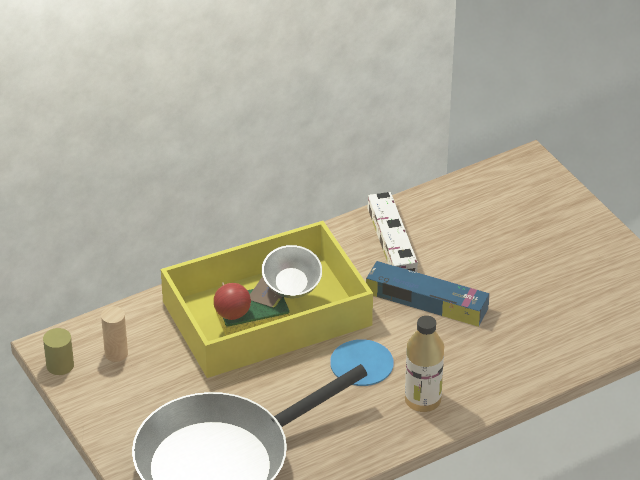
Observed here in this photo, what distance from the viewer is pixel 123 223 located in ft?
12.836

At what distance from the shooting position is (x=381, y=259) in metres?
3.659

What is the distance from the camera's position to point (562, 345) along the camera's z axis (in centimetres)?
350.2

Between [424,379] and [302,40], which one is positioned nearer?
[424,379]

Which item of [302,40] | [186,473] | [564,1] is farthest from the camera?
[564,1]

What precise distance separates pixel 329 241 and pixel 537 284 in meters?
0.365

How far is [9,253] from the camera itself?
149.91 inches

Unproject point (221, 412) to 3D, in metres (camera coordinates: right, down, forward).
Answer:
(-0.158, 0.276, 3.361)

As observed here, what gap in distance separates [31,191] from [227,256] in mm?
415

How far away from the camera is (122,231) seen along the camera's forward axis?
3.923 metres

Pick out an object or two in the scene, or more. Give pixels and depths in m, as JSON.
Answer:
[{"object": "coaster", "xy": [365, 356], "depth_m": 3.477}]

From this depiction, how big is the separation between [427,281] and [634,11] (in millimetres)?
2304

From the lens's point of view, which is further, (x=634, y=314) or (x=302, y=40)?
(x=302, y=40)

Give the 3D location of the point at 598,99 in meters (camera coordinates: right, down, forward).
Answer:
(0.712, -0.359, 5.374)

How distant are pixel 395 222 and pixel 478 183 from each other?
0.707ft

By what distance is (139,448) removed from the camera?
3.282 m

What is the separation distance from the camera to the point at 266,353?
346.8 centimetres

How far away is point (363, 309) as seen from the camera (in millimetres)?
3502
